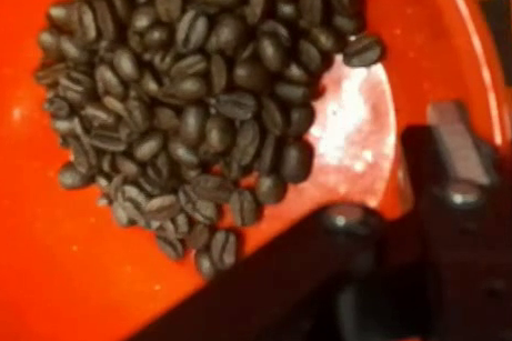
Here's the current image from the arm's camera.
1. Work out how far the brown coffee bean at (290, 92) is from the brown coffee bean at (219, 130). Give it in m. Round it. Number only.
0.02
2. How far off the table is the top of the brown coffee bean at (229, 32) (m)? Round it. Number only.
0.15
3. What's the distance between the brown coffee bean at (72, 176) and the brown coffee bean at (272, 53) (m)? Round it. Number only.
0.06
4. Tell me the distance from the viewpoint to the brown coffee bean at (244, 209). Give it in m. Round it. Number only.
0.22
